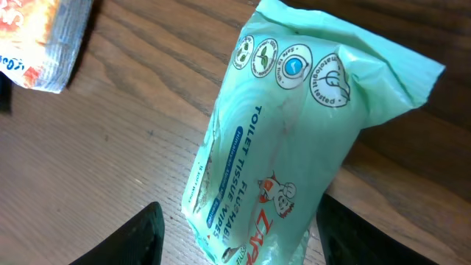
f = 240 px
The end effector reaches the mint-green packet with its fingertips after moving 3 centimetres to the right, 6 centimetres up and 0 centimetres back.
